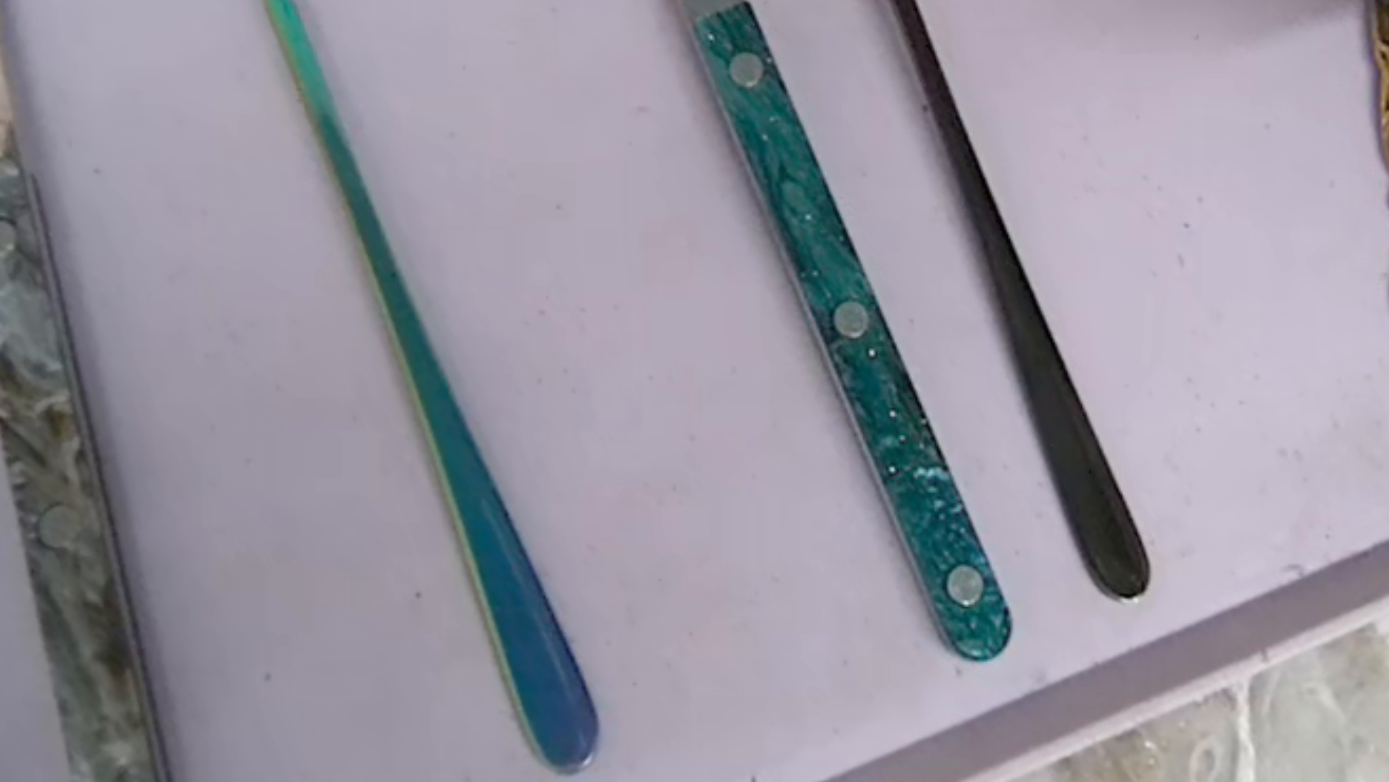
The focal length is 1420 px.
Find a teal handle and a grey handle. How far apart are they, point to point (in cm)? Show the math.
Teal handle: at (749, 75), depth ~ 25.0 cm
Grey handle: at (30, 364), depth ~ 22.5 cm
Gap in the image plane ~ 12.2 cm
Depth gap = 25.0 - 22.5 = 2.5 cm
Distance = sqrt(gap in the image plane**2 + depth gap**2) = sqrt(12.2**2 + 2.5**2) = 12.5 cm
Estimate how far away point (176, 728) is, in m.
0.222
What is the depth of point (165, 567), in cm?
22.8
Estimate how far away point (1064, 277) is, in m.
0.257
